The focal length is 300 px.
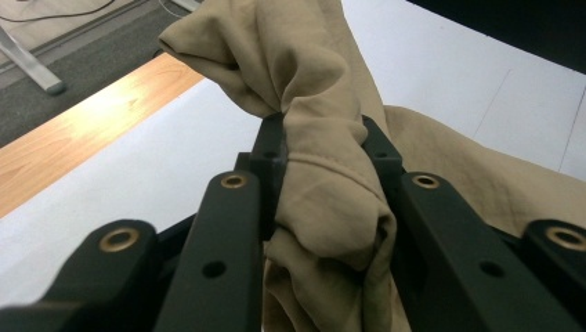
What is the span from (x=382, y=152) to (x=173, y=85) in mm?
359

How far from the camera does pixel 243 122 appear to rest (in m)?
0.34

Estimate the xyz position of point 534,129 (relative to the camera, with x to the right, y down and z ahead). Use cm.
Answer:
(29.3, -4.4, 35.8)

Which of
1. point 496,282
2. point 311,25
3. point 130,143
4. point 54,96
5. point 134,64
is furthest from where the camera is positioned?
point 134,64

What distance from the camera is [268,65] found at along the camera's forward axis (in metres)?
0.11

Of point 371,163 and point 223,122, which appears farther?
point 223,122

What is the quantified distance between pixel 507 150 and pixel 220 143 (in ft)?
1.06

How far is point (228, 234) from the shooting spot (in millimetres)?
60

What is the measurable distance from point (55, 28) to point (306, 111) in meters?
1.88

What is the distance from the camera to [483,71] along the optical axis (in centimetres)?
41.1

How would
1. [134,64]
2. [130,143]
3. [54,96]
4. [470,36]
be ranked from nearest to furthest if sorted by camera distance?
[130,143] < [470,36] < [54,96] < [134,64]

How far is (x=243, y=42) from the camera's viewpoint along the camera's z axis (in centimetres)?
11.8

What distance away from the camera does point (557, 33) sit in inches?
17.66

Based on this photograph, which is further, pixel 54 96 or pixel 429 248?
pixel 54 96

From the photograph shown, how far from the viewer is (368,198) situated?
0.07 metres

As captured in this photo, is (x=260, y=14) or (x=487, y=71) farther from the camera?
(x=487, y=71)

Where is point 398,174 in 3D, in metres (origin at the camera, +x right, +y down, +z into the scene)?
(0.031, 0.003, 0.085)

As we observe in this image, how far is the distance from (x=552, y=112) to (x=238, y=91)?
0.43 m

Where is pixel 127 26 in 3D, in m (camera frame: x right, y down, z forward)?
(-0.821, -0.695, 1.489)

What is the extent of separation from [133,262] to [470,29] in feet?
1.85

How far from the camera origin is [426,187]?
0.07 meters

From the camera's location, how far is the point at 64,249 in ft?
0.81

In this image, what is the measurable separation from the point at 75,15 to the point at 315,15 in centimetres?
190.5
